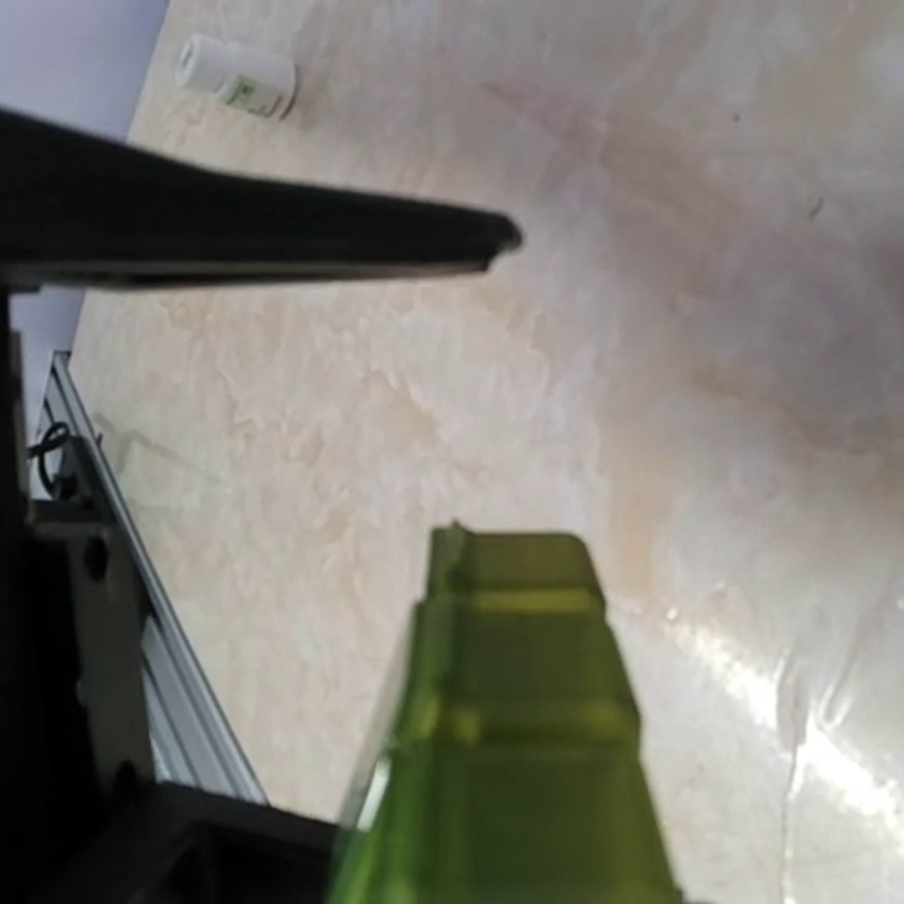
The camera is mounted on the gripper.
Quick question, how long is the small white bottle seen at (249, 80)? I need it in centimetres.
5.4
